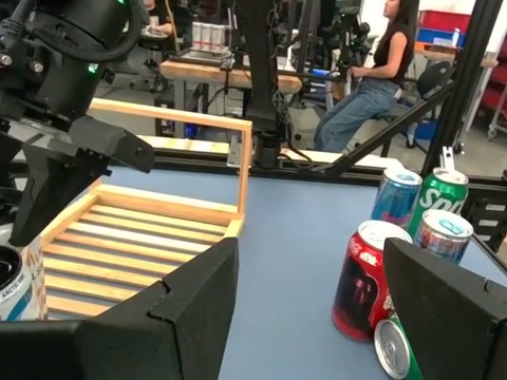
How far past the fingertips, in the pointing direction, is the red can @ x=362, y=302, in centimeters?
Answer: Roughly 19.4 centimeters.
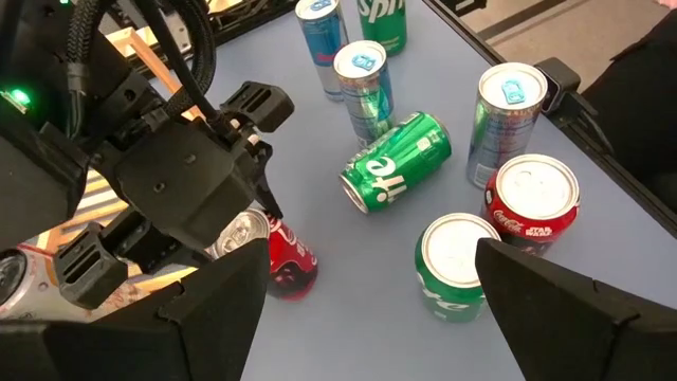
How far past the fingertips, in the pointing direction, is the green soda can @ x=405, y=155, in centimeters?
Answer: Roughly 25.6 centimeters.
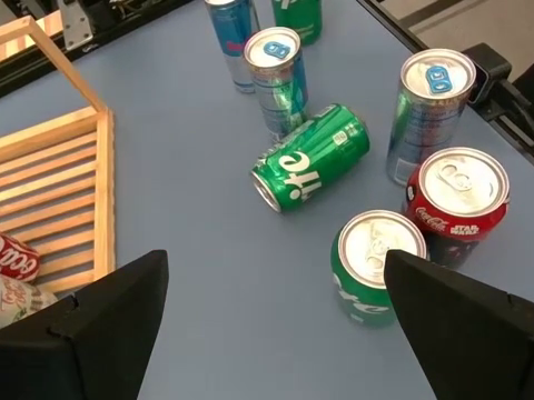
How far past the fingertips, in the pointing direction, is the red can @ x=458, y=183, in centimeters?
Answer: Roughly 14.0 centimeters.
